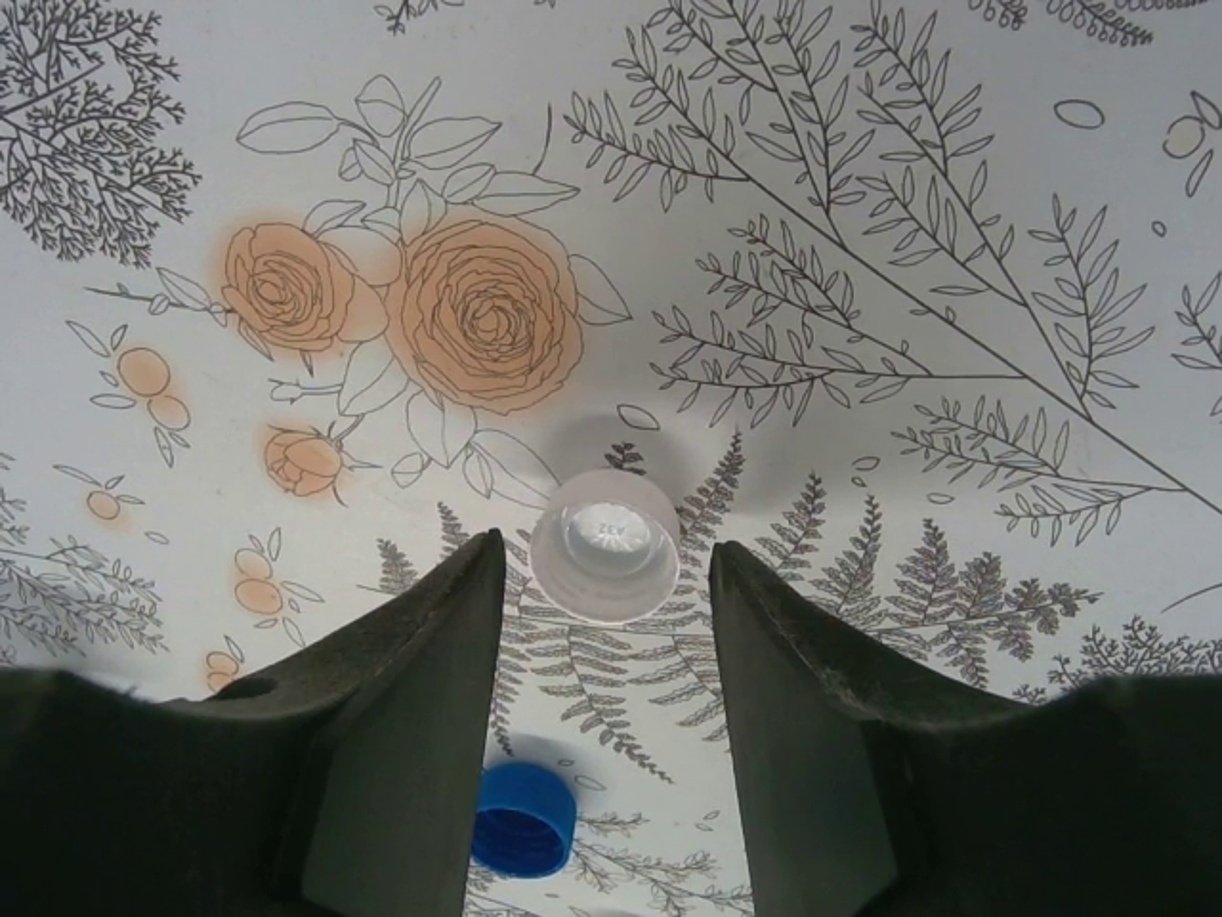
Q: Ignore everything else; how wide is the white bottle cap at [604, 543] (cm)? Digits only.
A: 3
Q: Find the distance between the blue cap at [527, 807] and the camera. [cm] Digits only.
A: 19
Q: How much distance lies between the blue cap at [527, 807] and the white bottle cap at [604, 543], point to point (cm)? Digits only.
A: 8
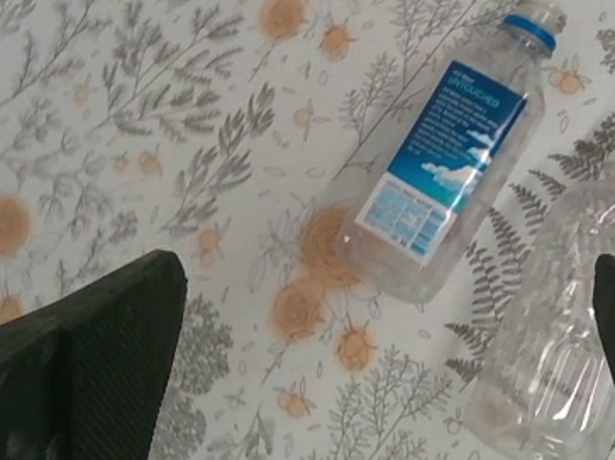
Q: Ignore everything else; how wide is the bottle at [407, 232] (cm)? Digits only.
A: 5
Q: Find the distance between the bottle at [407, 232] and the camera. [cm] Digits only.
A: 31
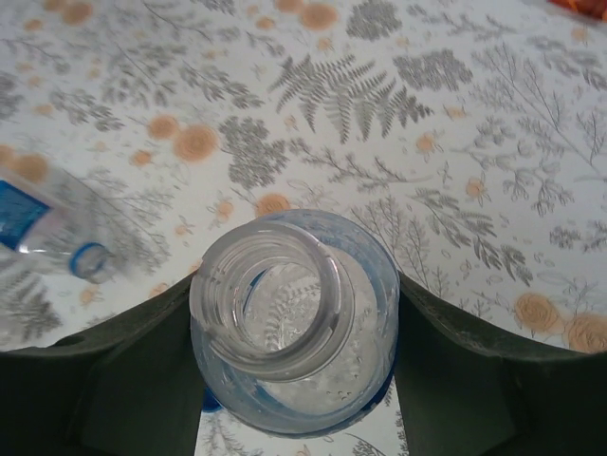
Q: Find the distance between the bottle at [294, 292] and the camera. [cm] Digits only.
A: 11
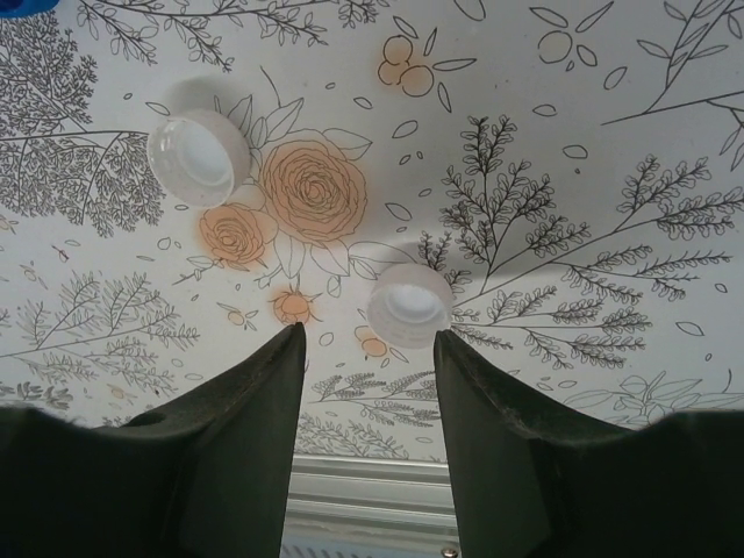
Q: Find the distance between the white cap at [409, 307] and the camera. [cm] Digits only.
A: 17
